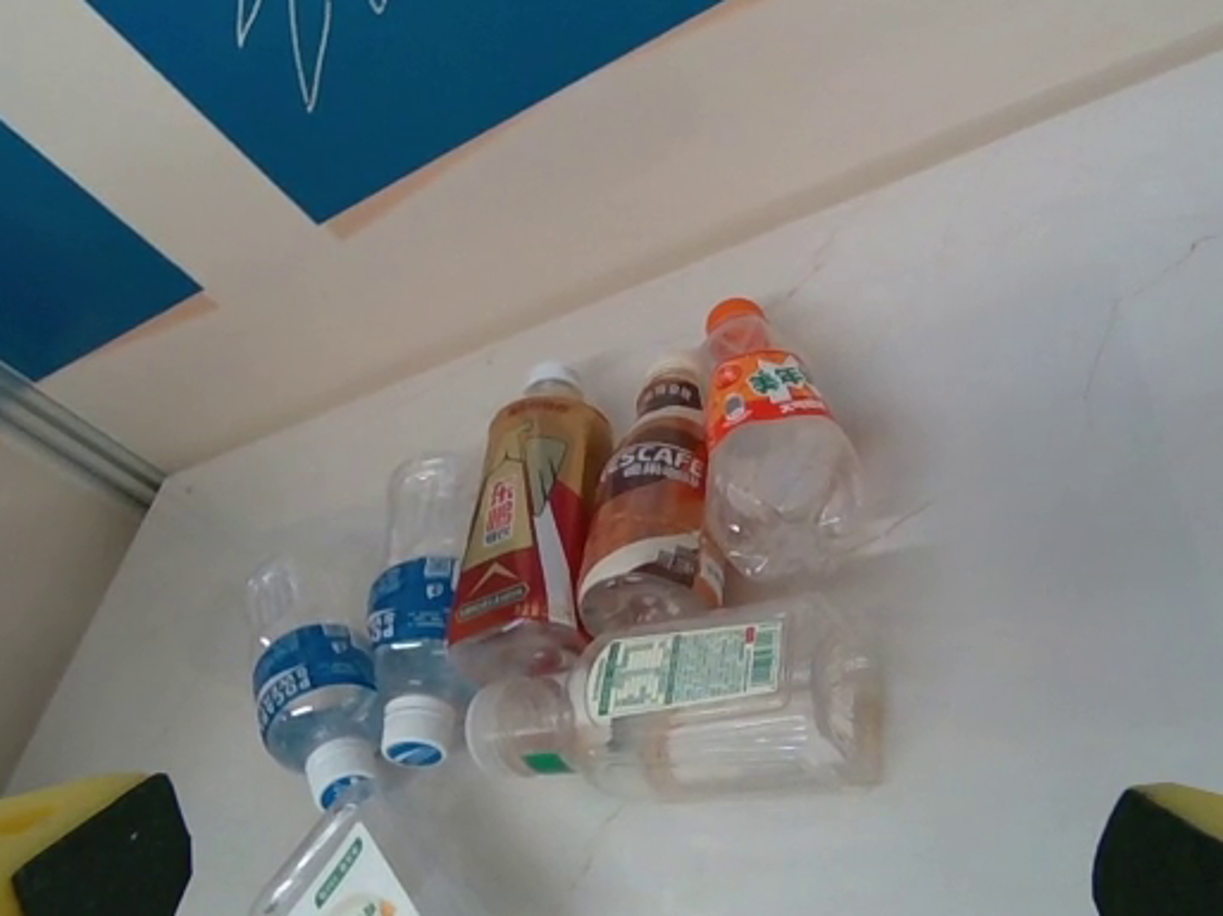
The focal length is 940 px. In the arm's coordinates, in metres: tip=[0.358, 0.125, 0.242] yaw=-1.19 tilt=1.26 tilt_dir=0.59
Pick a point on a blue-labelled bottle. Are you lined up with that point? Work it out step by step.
Blue-labelled bottle: at (432, 490)
Going straight down, the gripper lands: below the picture
Error right in the picture ~ -0.234 m
Error up in the picture ~ 0.284 m
Picture right, in the arm's axes = (cos(yaw), sin(yaw)) = (cos(-1.19), sin(-1.19)) = (0.372, -0.928)
Picture up, in the arm's axes = (-sin(yaw), cos(yaw)) = (0.928, 0.372)
Move = error right * picture right + error up * picture up = -0.234 * (0.372, -0.928) + 0.284 * (0.928, 0.372) = (0.177, 0.323) m
New position = tip + move = (0.358, 0.125) + (0.177, 0.323) = (0.535, 0.448) m
Distance to move = sqrt(0.177**2 + 0.323**2) = 0.368 m
Lined up (within 0.02 m)? 0.368 >= 0.02, so no
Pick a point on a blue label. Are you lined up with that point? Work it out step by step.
Blue label: at (406, 604)
Going straight down, the gripper lands: below the picture
Error right in the picture ~ -0.232 m
Error up in the picture ~ 0.209 m
Picture right, in the arm's axes = (cos(yaw), sin(yaw)) = (cos(-1.19), sin(-1.19)) = (0.372, -0.928)
Picture up, in the arm's axes = (-sin(yaw), cos(yaw)) = (0.928, 0.372)
Move = error right * picture right + error up * picture up = -0.232 * (0.372, -0.928) + 0.209 * (0.928, 0.372) = (0.108, 0.293) m
New position = tip + move = (0.358, 0.125) + (0.108, 0.293) = (0.466, 0.418) m
Distance to move = sqrt(0.108**2 + 0.293**2) = 0.312 m
Lined up (within 0.02 m)? 0.312 >= 0.02, so no
